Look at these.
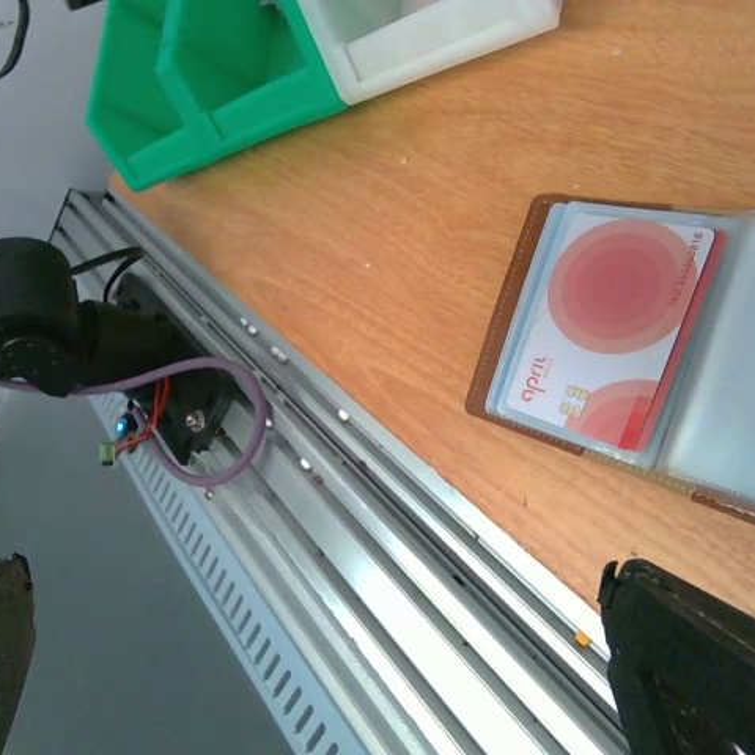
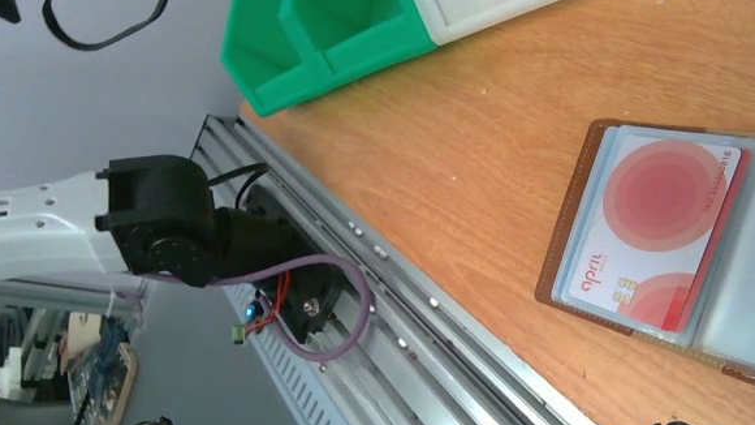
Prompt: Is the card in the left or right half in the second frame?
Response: Right

